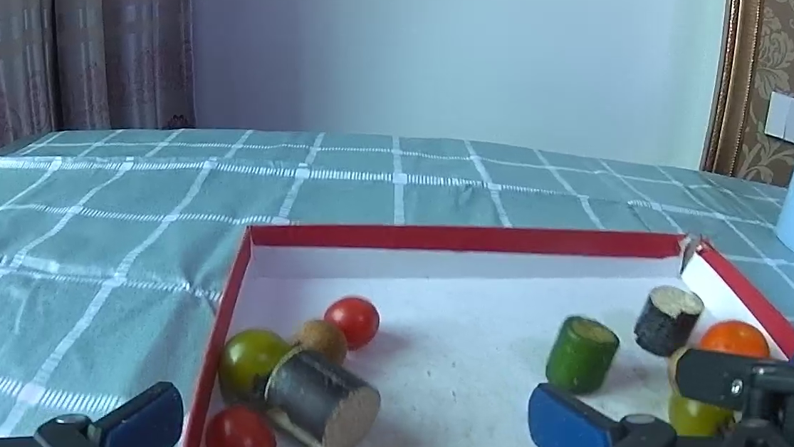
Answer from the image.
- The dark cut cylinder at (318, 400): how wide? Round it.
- ~4 cm
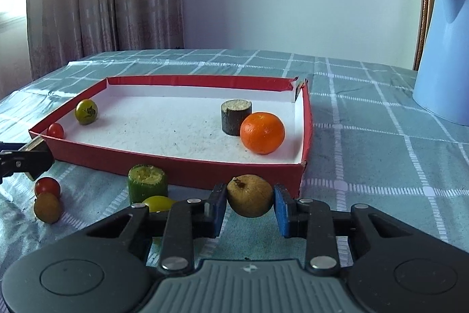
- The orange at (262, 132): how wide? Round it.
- ~4 cm
